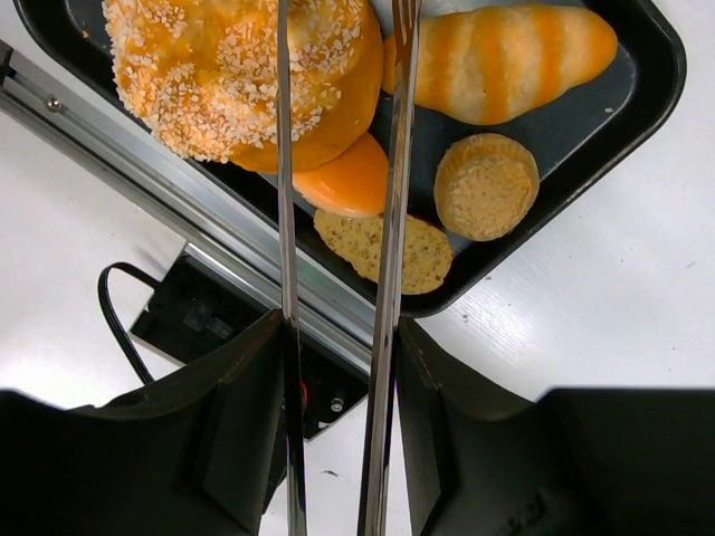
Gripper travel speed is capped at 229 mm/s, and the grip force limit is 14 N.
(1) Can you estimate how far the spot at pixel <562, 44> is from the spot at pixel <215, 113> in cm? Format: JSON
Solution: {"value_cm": 17.8}
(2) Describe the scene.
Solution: A dark tray holding several bread-like items sits on a white surface, with two long metal prongs reaching over it. A metal rail runs diagonally beside the tray, next to a black device with a cable. Black gripper parts fill the bottom of the view.
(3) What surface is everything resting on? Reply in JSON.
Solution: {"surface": "white tabletop"}
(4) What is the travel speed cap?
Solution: 229 mm/s
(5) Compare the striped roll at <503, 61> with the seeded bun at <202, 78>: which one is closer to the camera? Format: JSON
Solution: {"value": "seeded bun"}
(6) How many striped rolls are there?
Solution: There is one striped roll.
